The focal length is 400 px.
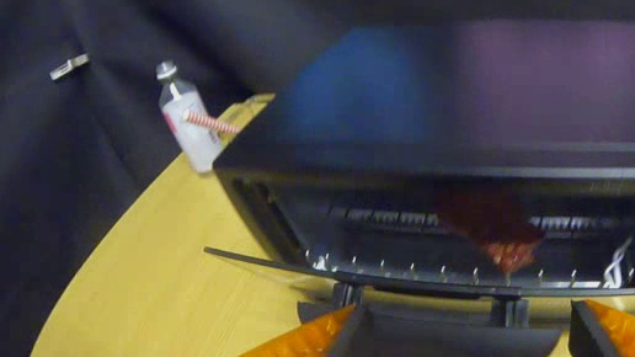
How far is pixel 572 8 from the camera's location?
0.497m

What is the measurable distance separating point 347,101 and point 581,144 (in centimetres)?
14.2

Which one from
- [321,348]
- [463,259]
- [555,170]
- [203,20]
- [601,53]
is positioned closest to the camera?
[321,348]

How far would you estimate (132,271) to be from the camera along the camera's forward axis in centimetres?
48.3

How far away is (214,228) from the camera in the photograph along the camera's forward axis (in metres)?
0.493

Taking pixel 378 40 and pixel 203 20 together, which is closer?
pixel 378 40

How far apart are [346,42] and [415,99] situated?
0.151m

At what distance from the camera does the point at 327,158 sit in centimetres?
20.4

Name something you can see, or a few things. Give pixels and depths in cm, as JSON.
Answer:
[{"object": "toaster oven", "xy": [515, 185], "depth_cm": 15.5}]

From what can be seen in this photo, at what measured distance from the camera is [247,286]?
402 mm

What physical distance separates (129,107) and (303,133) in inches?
30.25

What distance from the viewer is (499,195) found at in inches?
6.34

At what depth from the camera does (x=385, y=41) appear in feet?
1.045

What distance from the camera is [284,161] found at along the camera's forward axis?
215 mm

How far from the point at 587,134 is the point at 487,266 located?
18.0 centimetres

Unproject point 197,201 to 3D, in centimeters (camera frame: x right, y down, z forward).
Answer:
(-17.3, 3.8, 55.5)

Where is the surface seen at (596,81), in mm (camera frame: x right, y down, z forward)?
(156, -64, 184)
